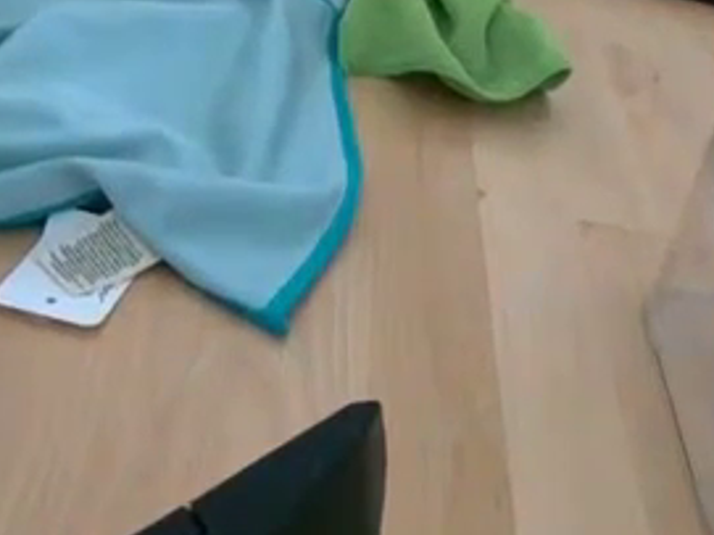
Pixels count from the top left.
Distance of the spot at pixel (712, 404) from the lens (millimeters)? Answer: About 311 millimeters.
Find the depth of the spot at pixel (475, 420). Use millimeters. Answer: Depth: 289 millimeters.
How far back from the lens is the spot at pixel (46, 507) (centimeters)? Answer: It's 24.5 centimeters away.
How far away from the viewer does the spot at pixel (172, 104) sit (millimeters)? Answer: 379 millimeters, roughly.
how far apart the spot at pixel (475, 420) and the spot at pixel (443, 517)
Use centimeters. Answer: Estimated: 4.1 centimeters.
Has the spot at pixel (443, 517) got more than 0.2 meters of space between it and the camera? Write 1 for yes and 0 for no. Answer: 1
